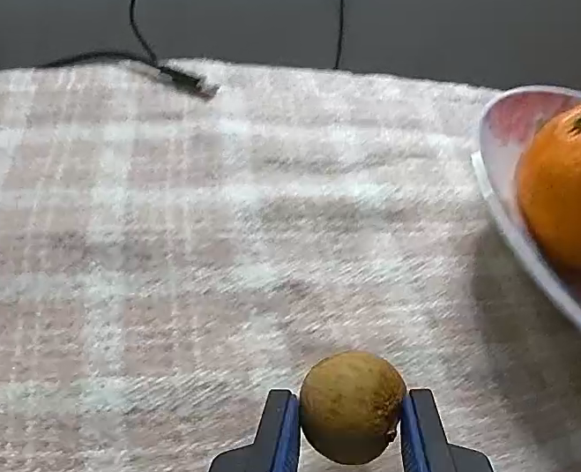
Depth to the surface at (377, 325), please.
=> around 17.0 cm
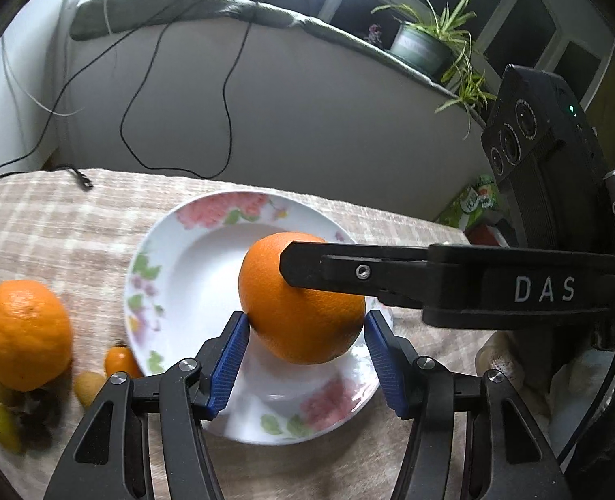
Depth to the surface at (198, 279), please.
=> around 15.9 cm
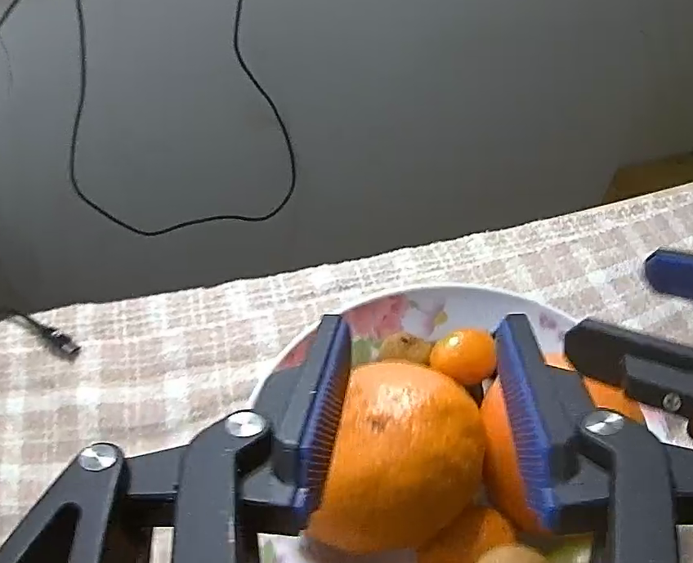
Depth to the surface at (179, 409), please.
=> around 22.9 cm
